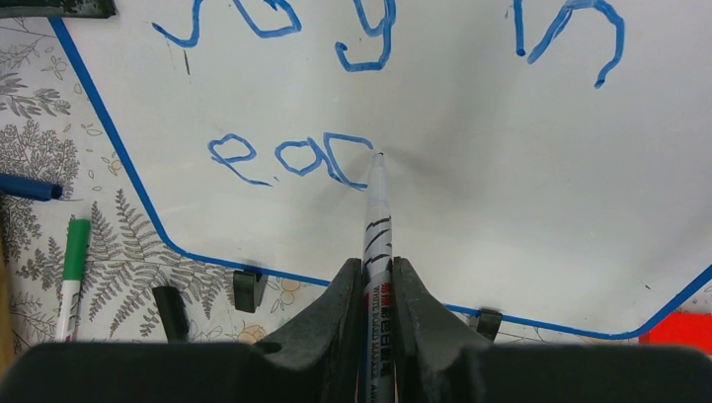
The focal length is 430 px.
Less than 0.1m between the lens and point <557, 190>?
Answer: no
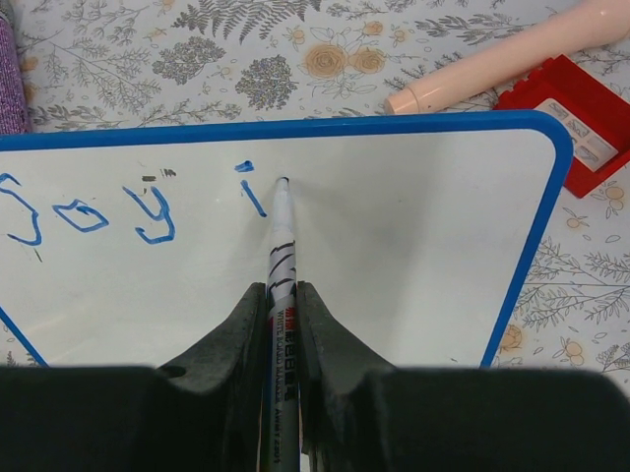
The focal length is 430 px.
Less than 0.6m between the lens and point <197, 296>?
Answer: yes
